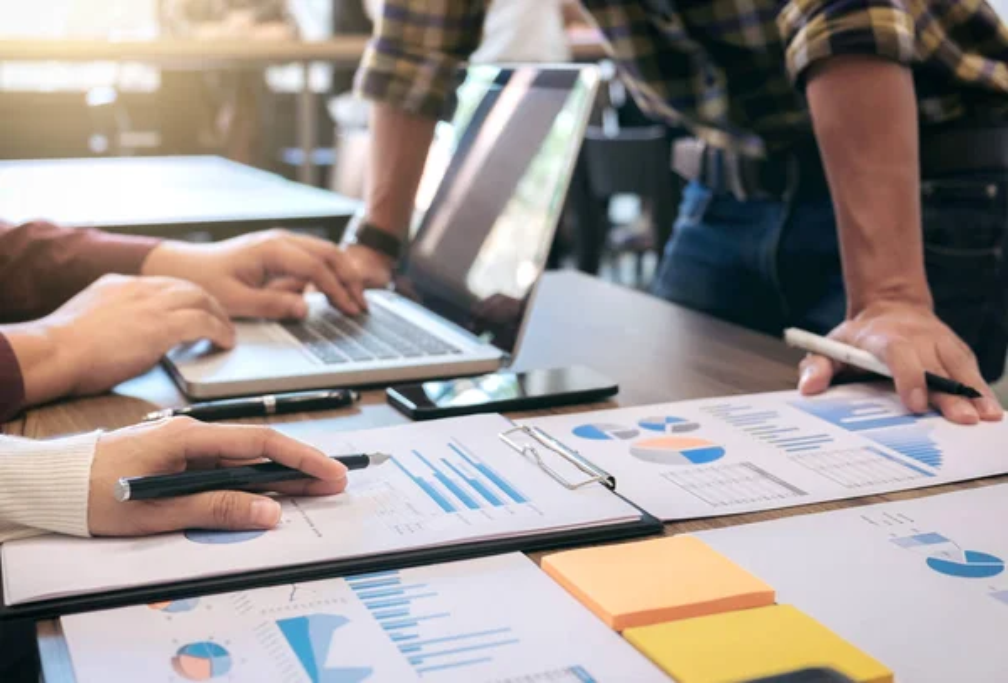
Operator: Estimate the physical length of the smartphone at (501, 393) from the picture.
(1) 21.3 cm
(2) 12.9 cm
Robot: (2) 12.9 cm
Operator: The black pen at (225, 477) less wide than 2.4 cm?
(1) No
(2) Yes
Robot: (2) Yes
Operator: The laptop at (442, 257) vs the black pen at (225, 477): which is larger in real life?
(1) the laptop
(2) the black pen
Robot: (1) the laptop
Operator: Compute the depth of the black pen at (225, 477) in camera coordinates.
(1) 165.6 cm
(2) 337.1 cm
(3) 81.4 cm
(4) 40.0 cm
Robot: (3) 81.4 cm
